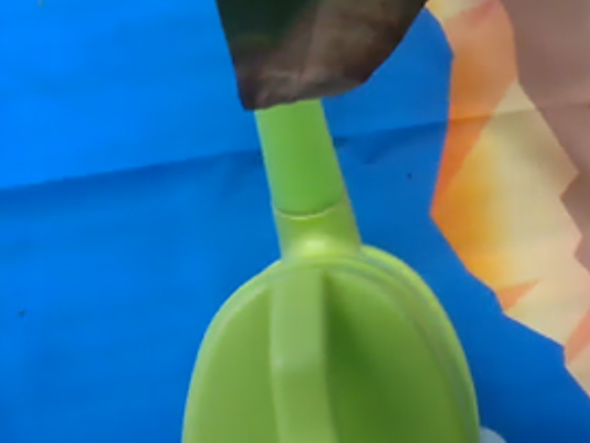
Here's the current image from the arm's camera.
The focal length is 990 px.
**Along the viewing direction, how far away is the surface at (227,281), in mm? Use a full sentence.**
Along the camera's viewing axis, the surface at (227,281) is 531 mm out.

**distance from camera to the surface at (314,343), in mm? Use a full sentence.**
From the lens, the surface at (314,343) is about 354 mm away.

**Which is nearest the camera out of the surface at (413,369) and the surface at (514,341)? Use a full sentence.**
In the depth comparison of the surface at (413,369) and the surface at (514,341), the closer one is the surface at (413,369).

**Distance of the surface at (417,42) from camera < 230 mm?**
no

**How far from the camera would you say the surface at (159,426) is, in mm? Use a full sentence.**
The camera sees the surface at (159,426) at a depth of 534 mm.

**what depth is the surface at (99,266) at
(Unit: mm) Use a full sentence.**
Along the camera's viewing axis, the surface at (99,266) is 538 mm out.

